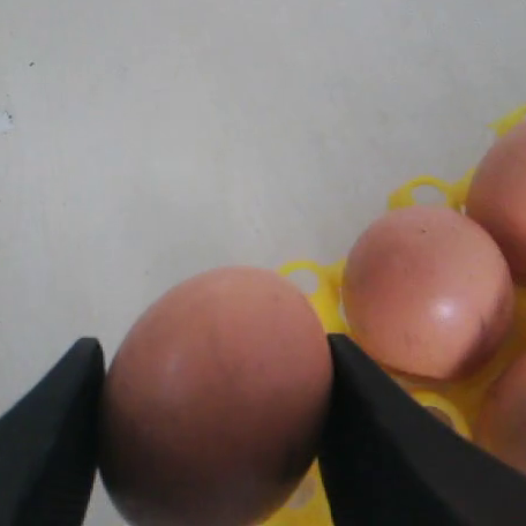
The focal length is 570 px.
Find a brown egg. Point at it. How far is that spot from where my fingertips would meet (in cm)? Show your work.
Where the fingertips would meet: pixel (211, 376), depth ≈ 12.0 cm
Brown egg: pixel (217, 392), depth ≈ 9.1 cm
Forward = object depth − fingertip depth = 9.1 − 12.0 = -2.9 cm
Right of the fingertips ≈ 0.1 cm
Down from the fingertips ≈ -0.5 cm
Distance = √(forward² + right² + down²) = √((-2.9)² + 0.1² + (-0.5)²) = 2.9 cm
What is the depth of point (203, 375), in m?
0.092
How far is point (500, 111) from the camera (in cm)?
25.3
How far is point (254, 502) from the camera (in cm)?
9.3
